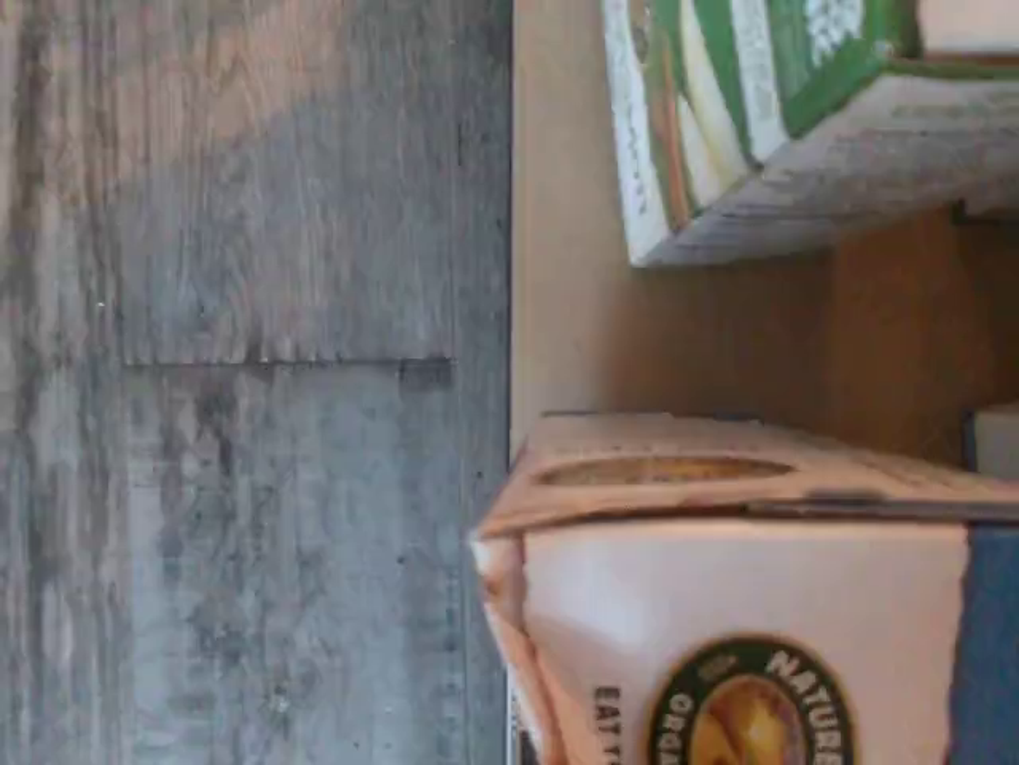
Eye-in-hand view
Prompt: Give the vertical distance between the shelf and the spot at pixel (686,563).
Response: ~20.1 centimeters

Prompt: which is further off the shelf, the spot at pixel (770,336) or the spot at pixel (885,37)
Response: the spot at pixel (885,37)

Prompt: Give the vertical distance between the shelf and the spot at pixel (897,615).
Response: ~20.0 centimeters

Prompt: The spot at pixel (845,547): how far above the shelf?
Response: ~20.1 centimeters

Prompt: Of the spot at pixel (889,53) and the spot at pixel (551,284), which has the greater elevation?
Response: the spot at pixel (889,53)

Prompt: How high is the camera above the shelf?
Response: ~30.6 centimeters

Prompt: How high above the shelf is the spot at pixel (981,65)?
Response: ~20.3 centimeters

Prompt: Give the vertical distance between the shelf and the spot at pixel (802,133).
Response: ~17.6 centimeters

